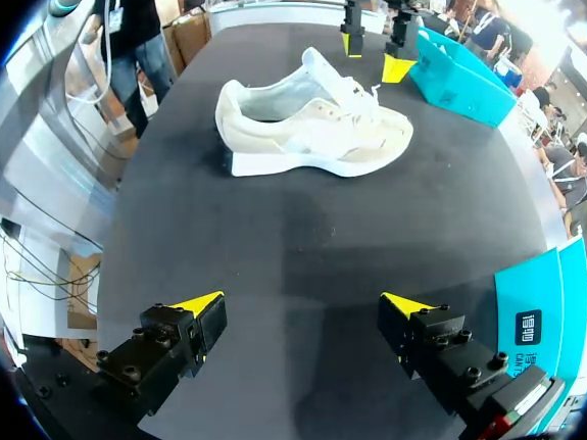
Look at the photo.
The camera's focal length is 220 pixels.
Range to the spot at (182, 140)?
A. 16.8 centimeters
B. 32.6 centimeters
B
What depth would a depth sensor at the camera report for the spot at (378, 242)?
A. 7.7 centimeters
B. 14.2 centimeters
C. 26.0 centimeters
C
What's the camera depth reading for the spot at (299, 99)?
A. 99.4 centimeters
B. 25.8 centimeters
C. 50.6 centimeters
D. 13.1 centimeters
B
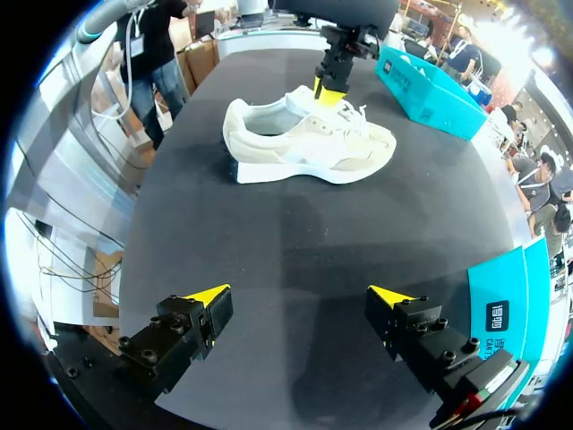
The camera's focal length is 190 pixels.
Range to the spot at (344, 330)?
A. 3.7 centimeters
B. 6.7 centimeters
C. 11.9 centimeters
D. 21.4 centimeters
D
What depth would a depth sensor at the camera report for the spot at (380, 72)?
A. 49.9 centimeters
B. 98.5 centimeters
A
What's the camera depth reading for the spot at (247, 149)?
A. 49.4 centimeters
B. 23.4 centimeters
B
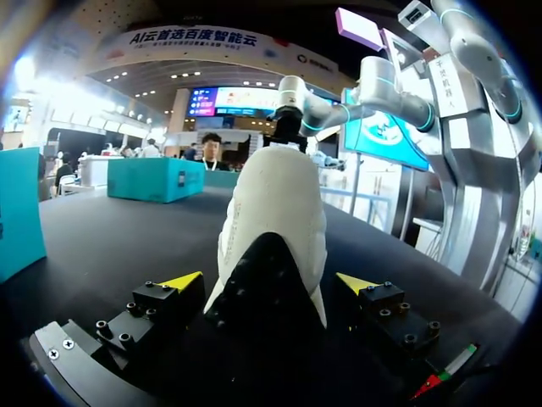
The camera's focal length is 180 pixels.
Range to the spot at (169, 69)?
A. 435.0 centimeters
B. 899.5 centimeters
C. 101.7 centimeters
D. 210.4 centimeters
A
What depth would a depth sensor at the camera report for the spot at (279, 200)?
A. 8.7 centimeters
B. 14.1 centimeters
C. 5.4 centimeters
A
What's the camera depth reading for the spot at (276, 215)?
A. 8.7 centimeters
B. 14.1 centimeters
A
